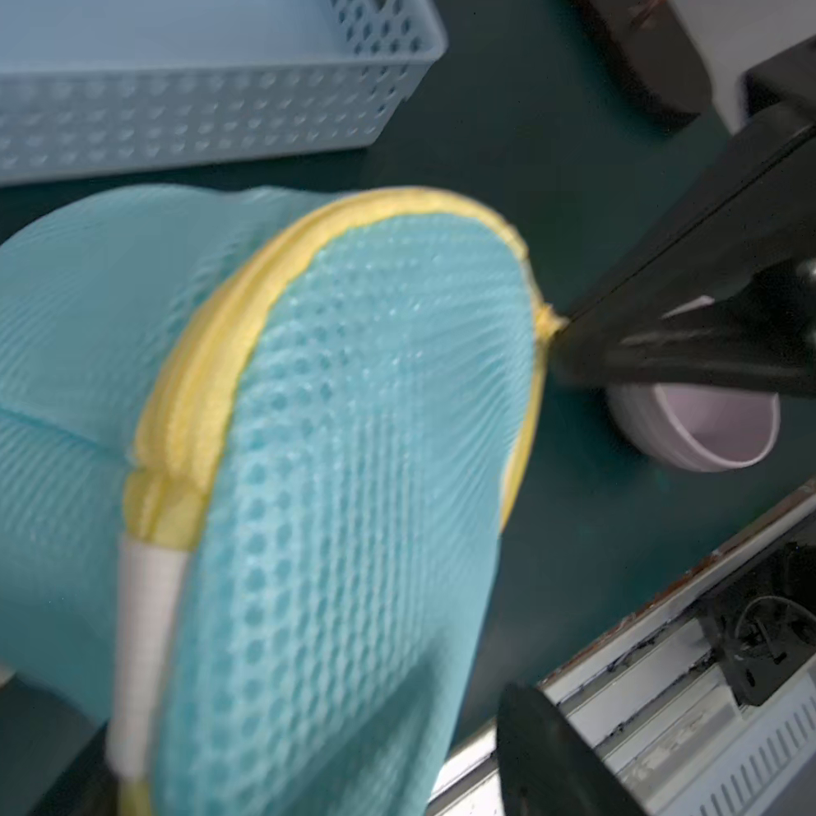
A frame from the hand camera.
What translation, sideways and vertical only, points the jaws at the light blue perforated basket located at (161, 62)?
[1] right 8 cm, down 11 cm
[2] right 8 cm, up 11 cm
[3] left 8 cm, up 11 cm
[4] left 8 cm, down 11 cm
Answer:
3
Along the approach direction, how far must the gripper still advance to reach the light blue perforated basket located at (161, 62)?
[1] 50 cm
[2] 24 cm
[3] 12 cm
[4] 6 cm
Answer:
2
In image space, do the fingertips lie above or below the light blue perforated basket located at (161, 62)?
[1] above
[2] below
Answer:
2
